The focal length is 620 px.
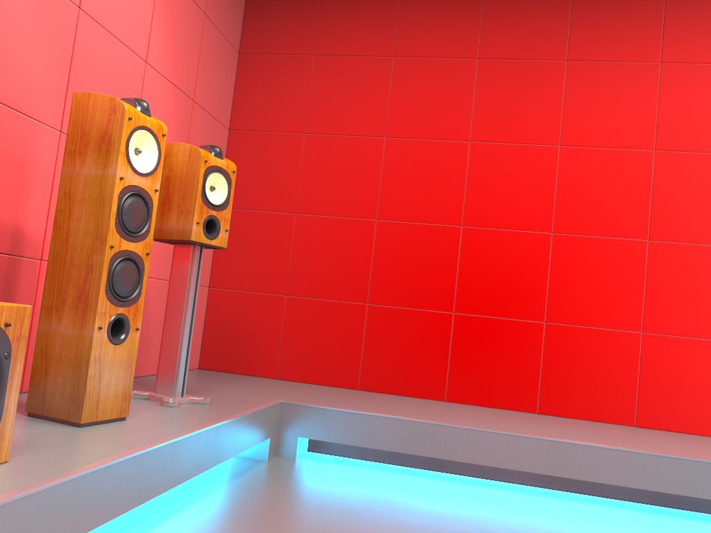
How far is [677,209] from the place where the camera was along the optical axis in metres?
3.32

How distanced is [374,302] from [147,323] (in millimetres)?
1257

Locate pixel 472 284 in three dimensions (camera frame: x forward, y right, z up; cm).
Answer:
(349, 66, -10)

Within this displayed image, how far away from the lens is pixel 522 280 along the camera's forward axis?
344 cm

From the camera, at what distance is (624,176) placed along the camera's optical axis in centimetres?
339

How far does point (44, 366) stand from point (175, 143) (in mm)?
1043

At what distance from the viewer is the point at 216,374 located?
11.7 ft

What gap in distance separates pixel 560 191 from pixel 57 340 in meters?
2.66

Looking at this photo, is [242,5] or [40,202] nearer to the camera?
[40,202]

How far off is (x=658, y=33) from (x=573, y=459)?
2.41m

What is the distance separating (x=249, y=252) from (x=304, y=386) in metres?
0.90

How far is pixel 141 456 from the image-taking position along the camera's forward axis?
5.38 feet

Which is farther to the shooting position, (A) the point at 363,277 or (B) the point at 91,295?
(A) the point at 363,277

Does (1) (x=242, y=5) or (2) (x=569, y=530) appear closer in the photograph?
(2) (x=569, y=530)

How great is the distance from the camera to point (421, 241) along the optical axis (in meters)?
3.57

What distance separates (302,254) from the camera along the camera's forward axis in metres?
3.70

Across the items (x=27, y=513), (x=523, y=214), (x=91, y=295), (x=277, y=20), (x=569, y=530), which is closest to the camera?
(x=27, y=513)

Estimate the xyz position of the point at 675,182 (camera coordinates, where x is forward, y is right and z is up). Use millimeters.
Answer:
(3340, 1738, 458)

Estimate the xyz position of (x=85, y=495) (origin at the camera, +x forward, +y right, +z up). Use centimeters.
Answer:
(141, -62, -53)

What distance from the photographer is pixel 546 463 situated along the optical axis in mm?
2570

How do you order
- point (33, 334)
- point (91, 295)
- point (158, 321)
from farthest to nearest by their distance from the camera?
point (158, 321) > point (33, 334) > point (91, 295)

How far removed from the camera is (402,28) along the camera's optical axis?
373cm

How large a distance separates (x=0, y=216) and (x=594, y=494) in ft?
8.61
